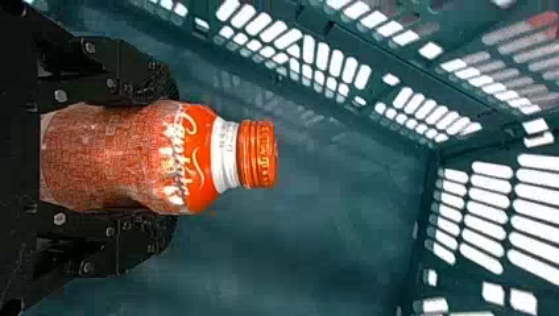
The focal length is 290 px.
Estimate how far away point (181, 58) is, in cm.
28.5
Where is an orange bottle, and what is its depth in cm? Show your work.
Location: (191, 158)
Opposite edges: (158, 100), (158, 212)
Apparent size = 212 - 100 = 112 px
Real size ~ 5.7 cm
Distance from the camera = focal length * real size / apparent size = 290 * 5.7 / 112 = 14.8 cm
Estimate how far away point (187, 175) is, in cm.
13.6
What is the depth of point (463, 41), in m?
0.187
